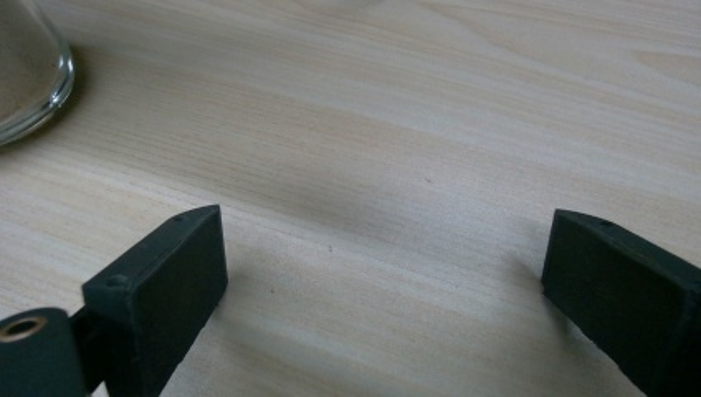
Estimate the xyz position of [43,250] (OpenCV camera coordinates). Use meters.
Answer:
(-0.121, 0.021, 0.141)

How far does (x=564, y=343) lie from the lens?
0.124 metres

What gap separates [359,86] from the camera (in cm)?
18.5

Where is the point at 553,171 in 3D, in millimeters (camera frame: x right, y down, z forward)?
(91, -12, 160)

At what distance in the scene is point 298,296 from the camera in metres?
0.133

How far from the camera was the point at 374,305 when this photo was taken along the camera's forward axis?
5.16 inches

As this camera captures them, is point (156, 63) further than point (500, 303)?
Yes

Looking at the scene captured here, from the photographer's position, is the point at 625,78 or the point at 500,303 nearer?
the point at 500,303

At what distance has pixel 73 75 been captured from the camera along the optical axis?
17.9 cm

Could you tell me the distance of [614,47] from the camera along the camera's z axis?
0.202 meters

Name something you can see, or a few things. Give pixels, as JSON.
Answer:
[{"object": "clear glass vessel", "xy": [28, 78]}]

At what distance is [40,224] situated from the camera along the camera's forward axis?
0.147m

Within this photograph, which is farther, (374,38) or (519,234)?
(374,38)

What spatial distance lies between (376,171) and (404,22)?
0.342 ft

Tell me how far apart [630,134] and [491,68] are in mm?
73

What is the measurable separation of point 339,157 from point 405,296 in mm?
67

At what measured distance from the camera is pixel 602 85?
187mm
